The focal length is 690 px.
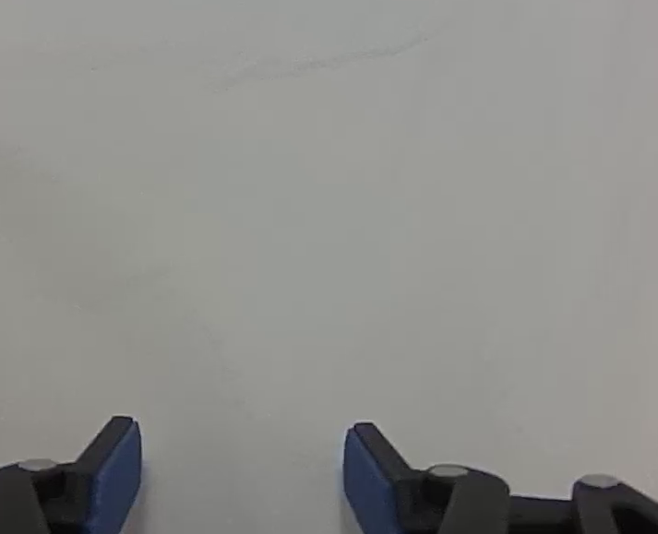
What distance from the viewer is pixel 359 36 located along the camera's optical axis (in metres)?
0.273

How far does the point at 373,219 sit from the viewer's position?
0.724 feet

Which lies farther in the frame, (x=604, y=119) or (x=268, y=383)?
(x=604, y=119)

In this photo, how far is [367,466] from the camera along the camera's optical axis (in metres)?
0.118

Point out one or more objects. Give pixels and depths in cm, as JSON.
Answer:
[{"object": "cream short-sleeved T-shirt", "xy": [221, 96], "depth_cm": 24.0}]

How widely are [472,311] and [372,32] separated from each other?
0.427 feet

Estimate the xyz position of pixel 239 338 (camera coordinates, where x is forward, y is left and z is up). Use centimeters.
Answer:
(19.0, 2.5, -2.0)

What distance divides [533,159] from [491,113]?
2.5 centimetres

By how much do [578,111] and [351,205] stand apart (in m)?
0.117

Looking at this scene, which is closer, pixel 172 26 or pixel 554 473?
pixel 554 473

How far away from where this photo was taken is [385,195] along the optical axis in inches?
8.94

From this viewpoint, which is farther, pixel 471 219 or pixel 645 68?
pixel 645 68

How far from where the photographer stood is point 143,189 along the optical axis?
21.1 centimetres

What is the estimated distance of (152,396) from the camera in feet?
0.583

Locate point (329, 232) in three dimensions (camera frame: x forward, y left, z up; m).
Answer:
(0.214, 0.000, 0.011)

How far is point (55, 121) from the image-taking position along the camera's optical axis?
0.221m

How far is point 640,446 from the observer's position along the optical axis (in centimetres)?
19.3

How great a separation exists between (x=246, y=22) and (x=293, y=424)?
0.544 ft
